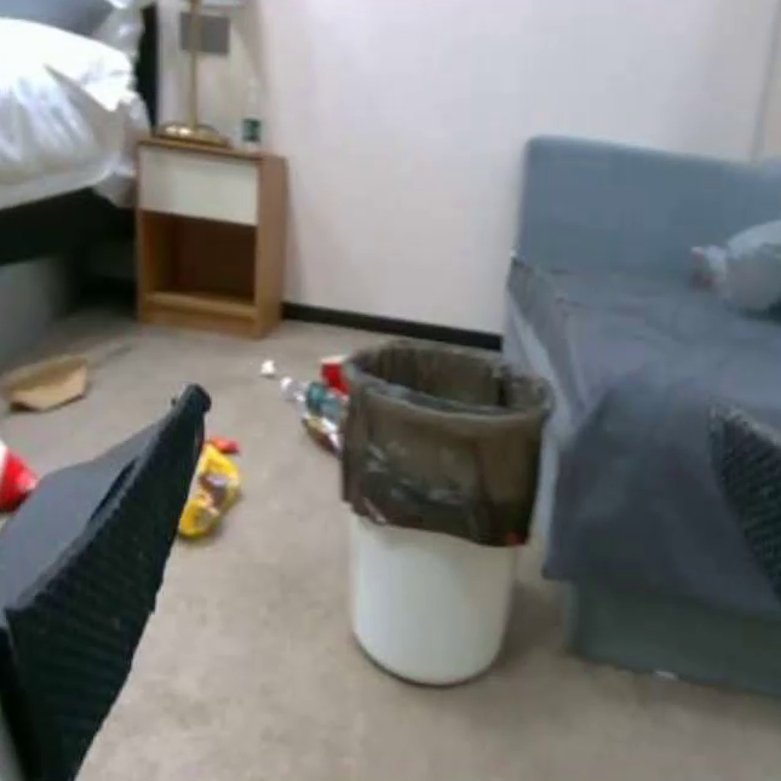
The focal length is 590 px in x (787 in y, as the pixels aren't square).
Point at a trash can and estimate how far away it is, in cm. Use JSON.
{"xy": [442, 423], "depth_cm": 58.2}
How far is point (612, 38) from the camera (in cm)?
186.1
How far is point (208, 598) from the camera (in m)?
0.76
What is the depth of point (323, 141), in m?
1.97
